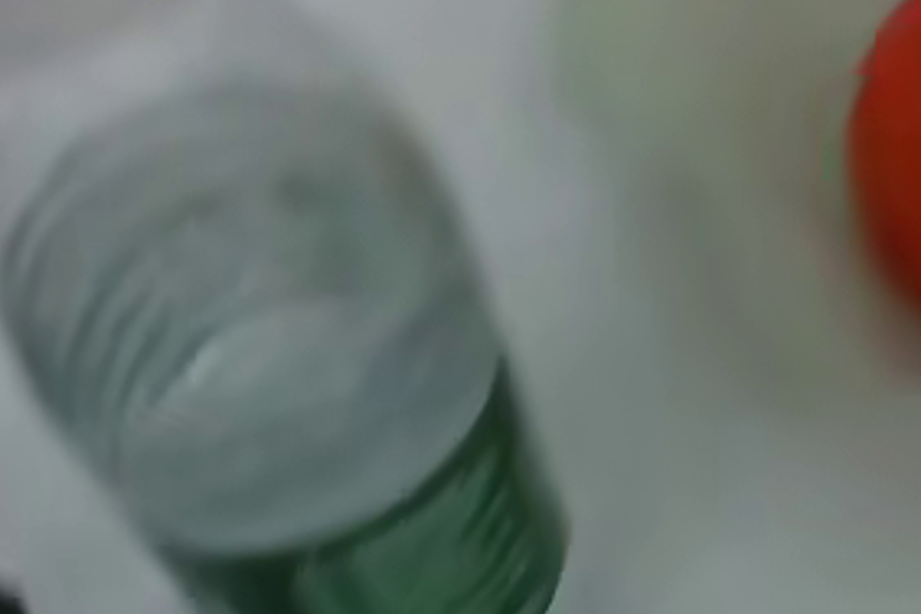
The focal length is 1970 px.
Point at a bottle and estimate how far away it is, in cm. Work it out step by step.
Pixel: (223, 249)
Edges: (22, 358), (425, 157)
Apparent span = sqrt((425 - 22)^2 + (358 - 157)^2) = 450 px
Real span ≈ 5.4 cm
Depth = focal length * real span / apparent span = 1970 * 5.4 / 450 = 23.6 cm
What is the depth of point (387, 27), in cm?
41.8
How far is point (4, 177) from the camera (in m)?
0.222
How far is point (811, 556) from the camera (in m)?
0.330
